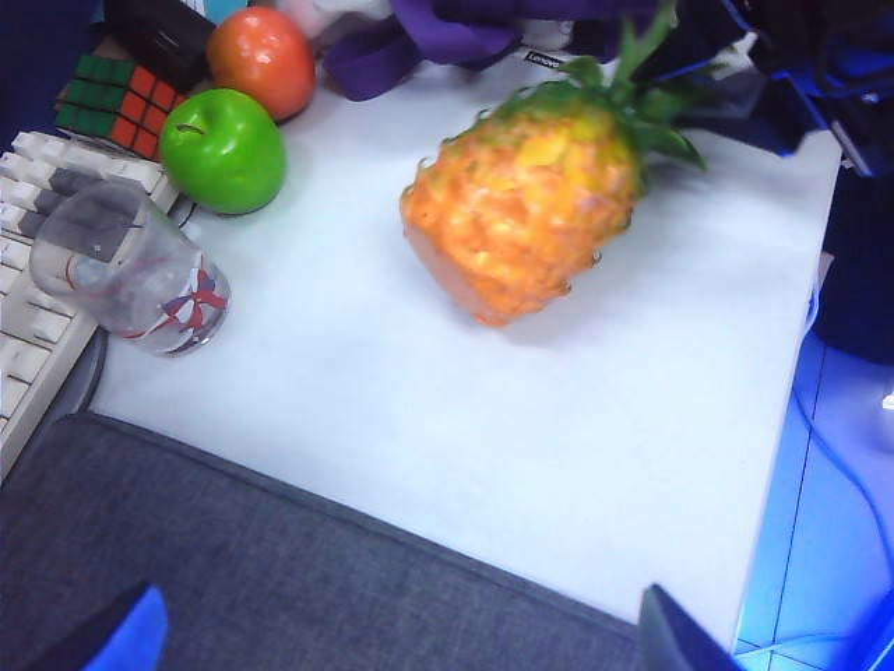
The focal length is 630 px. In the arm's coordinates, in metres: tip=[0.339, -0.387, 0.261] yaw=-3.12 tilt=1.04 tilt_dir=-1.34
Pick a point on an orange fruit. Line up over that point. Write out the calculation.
Orange fruit: at (261, 59)
Where the gripper would land: (590, 658)
Gap right in the image ≈ -0.189 m
Gap up in the image ≈ 0.364 m
Image right, in the arm's axes = (cos(yaw), sin(yaw)) = (cos(-3.12), sin(-3.12)) = (-1.000, -0.022)
Image up, in the arm's axes = (-sin(yaw), cos(yaw)) = (0.022, -1.000)
Move = gap right × image right + gap up × image up = -0.189 × (-1.000, -0.022) + 0.364 × (0.022, -1.000) = (0.197, -0.360) m
Target = tip + move = (0.339, -0.387) + (0.197, -0.360) = (0.536, -0.747) m
Length of the move = √(0.197² + (-0.360)²) = 0.410 m
Lined up before moving (within 0.02 m)? 0.410 ≥ 0.02, so no
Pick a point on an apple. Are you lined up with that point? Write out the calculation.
Apple: at (225, 148)
Where the gripper would land: (590, 658)
Gap right in the image ≈ -0.205 m
Gap up in the image ≈ 0.289 m
Image right, in the arm's axes = (cos(yaw), sin(yaw)) = (cos(-3.12), sin(-3.12)) = (-1.000, -0.022)
Image up, in the arm's axes = (-sin(yaw), cos(yaw)) = (0.022, -1.000)
Move = gap right × image right + gap up × image up = -0.205 × (-1.000, -0.022) + 0.289 × (0.022, -1.000) = (0.211, -0.284) m
Target = tip + move = (0.339, -0.387) + (0.211, -0.284) = (0.550, -0.671) m
Length of the move = √(0.211² + (-0.284)²) = 0.354 m
Lined up (within 0.02 m)? 0.354 ≥ 0.02, so no
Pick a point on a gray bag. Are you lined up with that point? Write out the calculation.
Gray bag: at (281, 573)
Where the gripper would land: (590, 658)
Gap right in the image ≈ -0.148 m
Gap up in the image ≈ 0.035 m
Image right, in the arm's axes = (cos(yaw), sin(yaw)) = (cos(-3.12), sin(-3.12)) = (-1.000, -0.022)
Image up, in the arm's axes = (-sin(yaw), cos(yaw)) = (0.022, -1.000)
Move = gap right × image right + gap up × image up = -0.148 × (-1.000, -0.022) + 0.035 × (0.022, -1.000) = (0.149, -0.032) m
Target = tip + move = (0.339, -0.387) + (0.149, -0.032) = (0.488, -0.419) m
Length of the move = √(0.149² + (-0.032)²) = 0.152 m
Lined up (within 0.02 m)? 0.152 ≥ 0.02, so no
